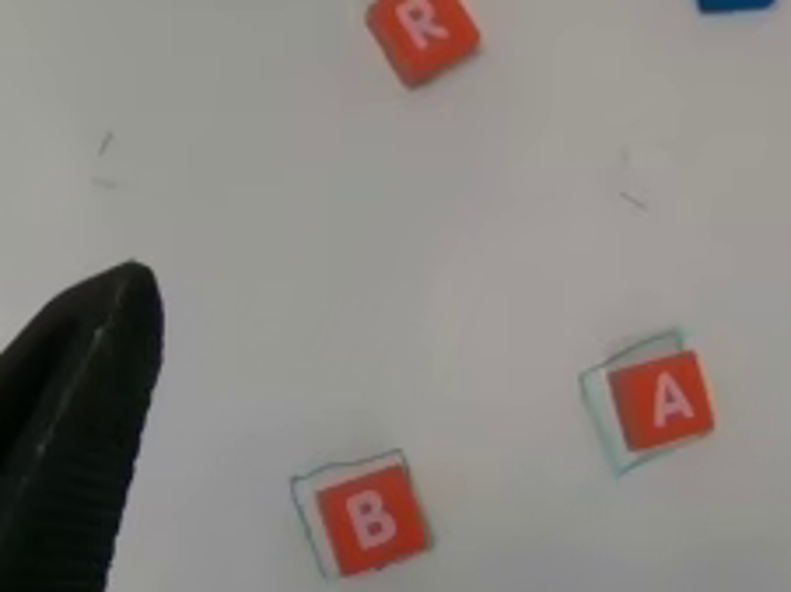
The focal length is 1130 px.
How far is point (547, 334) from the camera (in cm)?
41.2
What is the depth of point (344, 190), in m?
0.401
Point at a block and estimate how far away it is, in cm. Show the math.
Position in the image: (418, 19)
Edge pixels: (386, 51), (459, 8)
Apparent size = √((459 - 386)² + (51 - 8)²) = 85 px
Actual size ≈ 3.0 cm
Distance = focal length × actual size / apparent size = 1130 × 3.0 / 85 = 39.9 cm
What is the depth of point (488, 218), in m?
0.412
